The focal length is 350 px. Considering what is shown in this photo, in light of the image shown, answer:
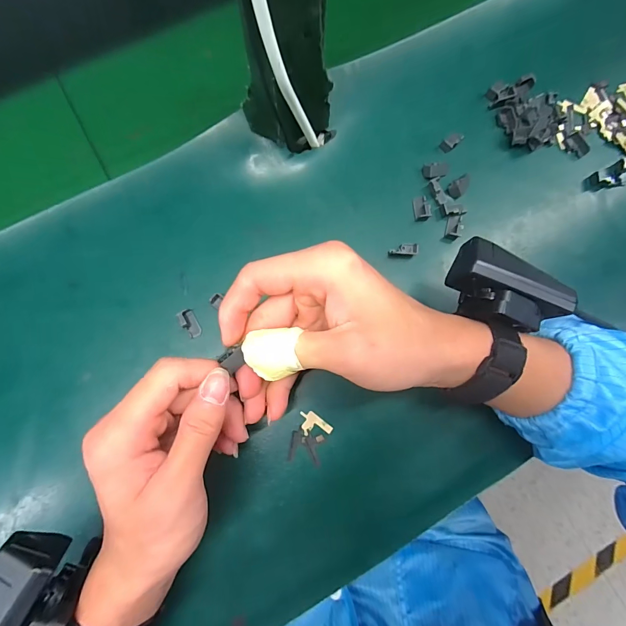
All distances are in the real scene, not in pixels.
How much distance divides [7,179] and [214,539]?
344mm

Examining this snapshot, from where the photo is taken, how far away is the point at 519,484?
0.959 metres

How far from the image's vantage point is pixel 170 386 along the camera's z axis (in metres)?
0.183

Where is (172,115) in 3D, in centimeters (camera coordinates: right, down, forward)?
(-13.1, -18.4, 32.8)

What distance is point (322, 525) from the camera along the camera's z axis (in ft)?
0.844

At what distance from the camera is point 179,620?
0.245 meters

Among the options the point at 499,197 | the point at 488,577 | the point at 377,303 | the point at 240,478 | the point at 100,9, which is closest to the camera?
the point at 377,303

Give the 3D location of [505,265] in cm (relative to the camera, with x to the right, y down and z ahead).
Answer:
(11.4, -2.8, 20.8)

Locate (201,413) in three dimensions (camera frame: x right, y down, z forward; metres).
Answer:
(-0.059, 0.053, 0.186)

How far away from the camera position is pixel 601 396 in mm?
202

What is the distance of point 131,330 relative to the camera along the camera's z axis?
10.80 inches

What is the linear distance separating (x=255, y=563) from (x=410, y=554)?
0.774 ft

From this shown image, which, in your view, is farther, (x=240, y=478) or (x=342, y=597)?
(x=342, y=597)

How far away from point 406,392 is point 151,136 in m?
0.320

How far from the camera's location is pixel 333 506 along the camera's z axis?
260 mm

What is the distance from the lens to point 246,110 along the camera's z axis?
0.925 ft

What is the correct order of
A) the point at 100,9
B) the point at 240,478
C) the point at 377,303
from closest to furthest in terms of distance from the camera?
the point at 377,303
the point at 240,478
the point at 100,9

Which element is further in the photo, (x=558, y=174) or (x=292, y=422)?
(x=558, y=174)

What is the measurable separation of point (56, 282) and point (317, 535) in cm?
27.4

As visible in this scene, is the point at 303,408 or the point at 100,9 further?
the point at 100,9

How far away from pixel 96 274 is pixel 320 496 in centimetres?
24.4

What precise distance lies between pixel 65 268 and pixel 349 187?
238 millimetres

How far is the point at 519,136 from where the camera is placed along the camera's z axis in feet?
1.003
